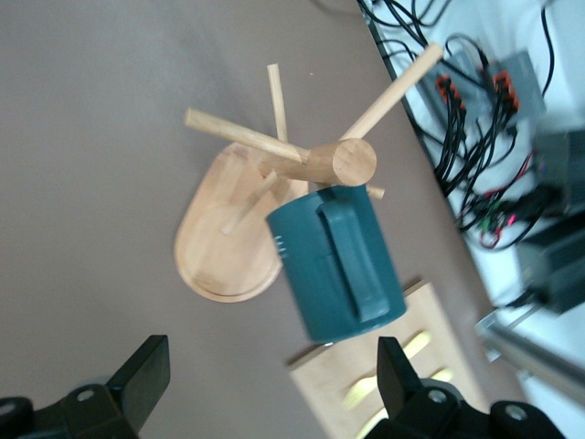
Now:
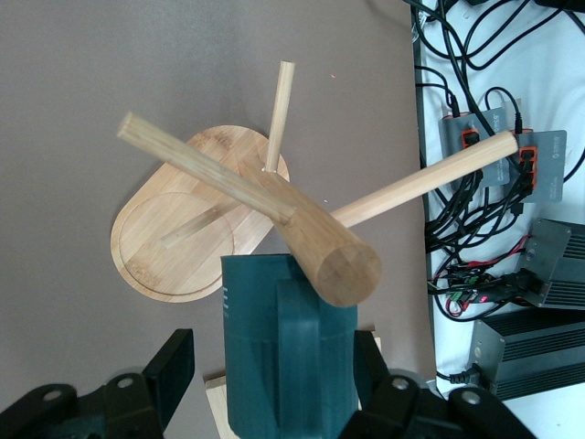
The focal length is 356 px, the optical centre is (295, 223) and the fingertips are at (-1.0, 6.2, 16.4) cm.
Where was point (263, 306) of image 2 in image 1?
[314, 231]
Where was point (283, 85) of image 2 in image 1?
[274, 82]
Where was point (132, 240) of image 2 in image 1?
[193, 257]
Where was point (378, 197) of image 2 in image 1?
[363, 119]
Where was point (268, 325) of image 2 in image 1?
[323, 242]
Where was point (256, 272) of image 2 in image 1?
[297, 208]
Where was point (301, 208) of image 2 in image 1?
[313, 148]
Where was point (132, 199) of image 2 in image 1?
[183, 223]
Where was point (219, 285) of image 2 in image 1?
[275, 272]
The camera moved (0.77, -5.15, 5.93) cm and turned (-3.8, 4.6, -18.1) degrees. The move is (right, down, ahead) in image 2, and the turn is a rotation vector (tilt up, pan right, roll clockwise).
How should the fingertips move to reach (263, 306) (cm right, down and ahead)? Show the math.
Same point in image 1: (314, 231)
Lens distortion: small
Without the rotation = (314, 231) rotated by (3.8, -4.6, 18.1) degrees = (286, 209)
Disparity in y = 209 - 306 = -97 px
Pixels from centre = 209 - 223 = -14 px
Depth = (focal length · move down - pixels from centre · move ahead) / disparity = (356 · (-5.15) - (-14) · 5.93) / (-97) = (-1833.4 - (-83.02)) / (-97) = -1750.38 / (-97) = 18.0 cm
Right of the camera = (x - centre x) · depth / focal length = (263 - 295) · 18.0 / 356 = -1.6 cm
Down from the camera = (y - centre y) · depth / focal length = (306 - 223) · 18.0 / 356 = 4.2 cm
From the fingertips = (right, down, depth) - fingertips = (-1.6, 4.2, 18.0) - (-1.0, 6.2, 16.4) = (-0.6, -2.0, 1.6) cm
Between the fingers? no
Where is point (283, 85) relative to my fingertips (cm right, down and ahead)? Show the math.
Same point in image 1: (274, 82)
Lens distortion: small
Without the rotation = (274, 82) rotated by (3.8, -4.6, 18.1) degrees = (295, 50)
Disparity in y = 50 - 85 = -35 px
Pixels from centre = 50 - 223 = -173 px
Depth = (focal length · move down - pixels from centre · move ahead) / disparity = (356 · (-5.15) - (-173) · 5.93) / (-35) = (-1833.4 - (-1025.89)) / (-35) = -807.51 / (-35) = 23.1 cm
Right of the camera = (x - centre x) · depth / focal length = (283 - 295) · 23.1 / 356 = -0.8 cm
Down from the camera = (y - centre y) · depth / focal length = (85 - 223) · 23.1 / 356 = -9.0 cm
From the fingertips = (right, down, depth) - fingertips = (-0.8, -9.0, 23.1) - (-1.0, 6.2, 16.4) = (0.2, -15.2, 6.7) cm
Between the fingers? no
